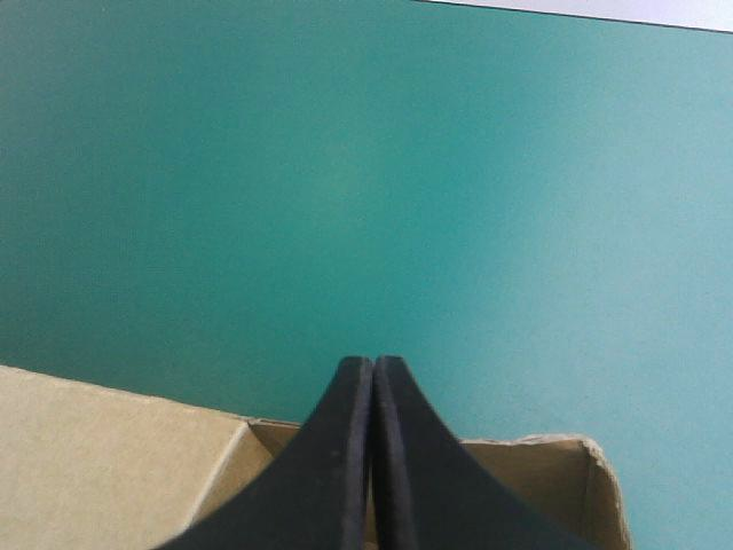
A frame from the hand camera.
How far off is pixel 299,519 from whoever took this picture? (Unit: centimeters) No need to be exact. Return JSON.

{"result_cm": 6}

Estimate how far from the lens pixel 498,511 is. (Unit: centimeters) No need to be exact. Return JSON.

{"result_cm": 7}

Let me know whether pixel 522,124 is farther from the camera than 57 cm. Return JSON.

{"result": false}

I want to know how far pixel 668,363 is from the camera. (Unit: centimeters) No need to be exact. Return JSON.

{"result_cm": 31}

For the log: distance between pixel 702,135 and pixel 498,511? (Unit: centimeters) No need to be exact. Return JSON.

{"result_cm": 37}

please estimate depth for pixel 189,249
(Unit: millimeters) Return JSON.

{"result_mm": 450}

